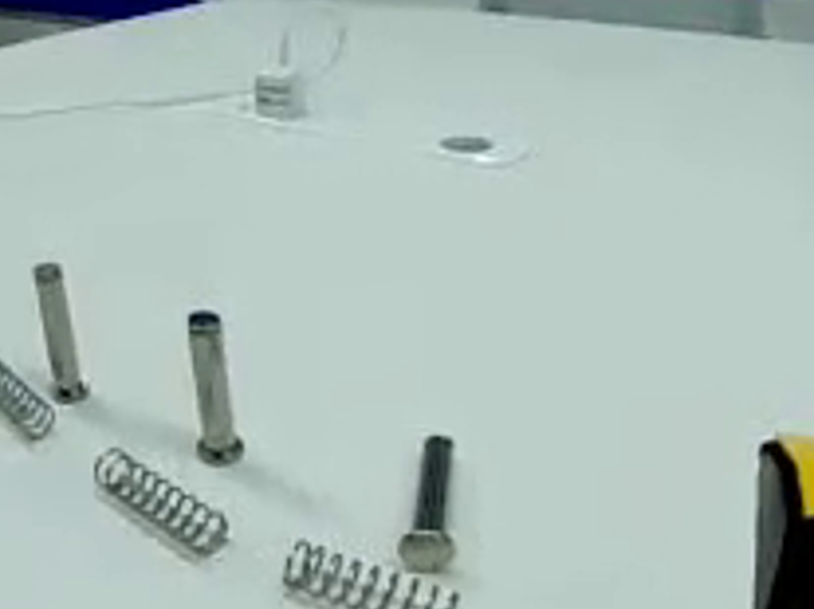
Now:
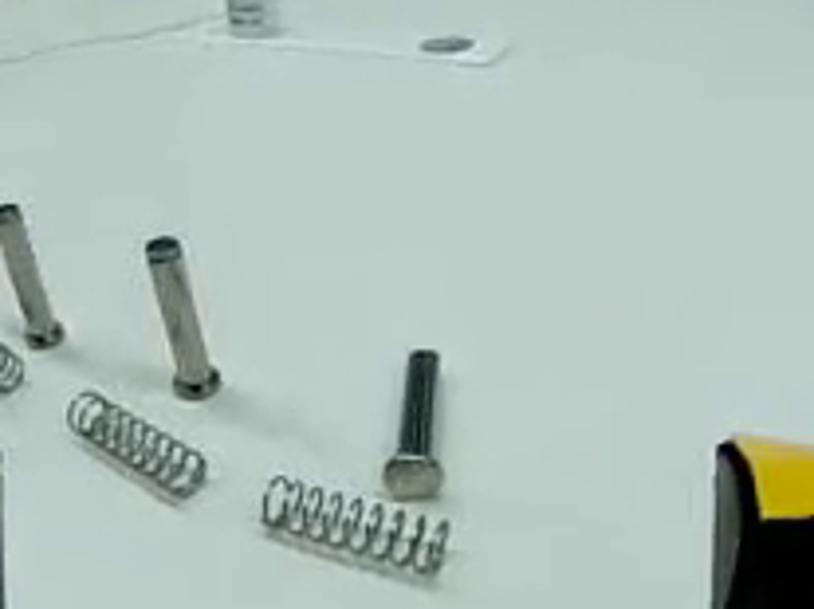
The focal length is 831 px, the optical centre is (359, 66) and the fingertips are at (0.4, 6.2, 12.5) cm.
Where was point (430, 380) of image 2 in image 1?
[445, 463]
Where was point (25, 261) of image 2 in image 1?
[61, 318]
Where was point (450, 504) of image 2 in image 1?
[461, 578]
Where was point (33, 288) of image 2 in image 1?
[65, 345]
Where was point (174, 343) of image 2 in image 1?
[204, 410]
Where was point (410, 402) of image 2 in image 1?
[425, 483]
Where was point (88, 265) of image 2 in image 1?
[115, 326]
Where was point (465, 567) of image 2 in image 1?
out of view
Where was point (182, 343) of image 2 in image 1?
[211, 411]
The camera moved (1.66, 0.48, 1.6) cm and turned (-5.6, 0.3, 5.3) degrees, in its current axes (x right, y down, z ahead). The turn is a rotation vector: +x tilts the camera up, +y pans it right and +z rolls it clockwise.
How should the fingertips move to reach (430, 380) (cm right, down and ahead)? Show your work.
Match in image 1: (445, 463)
Lens distortion: too large to triangulate
Depth ≈ 24.8 cm
Right of the camera ≈ 2.2 cm
Down from the camera ≈ 9.9 cm
From the fingertips = (right, down, depth) − fingertips = (2.2, 9.9, 24.8) − (0.4, 6.2, 12.5) = (1.8, 3.7, 12.3) cm
Would closing now pinch that exact spot? no
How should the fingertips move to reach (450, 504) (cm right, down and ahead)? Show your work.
Match in image 1: (461, 578)
Lens distortion: too large to triangulate
Depth ≈ 20.9 cm
Right of the camera ≈ 2.5 cm
Down from the camera ≈ 12.3 cm
From the fingertips = (right, down, depth) − fingertips = (2.5, 12.3, 20.9) − (0.4, 6.2, 12.5) = (2.1, 6.1, 8.4) cm
Would closing now pinch that exact spot? no
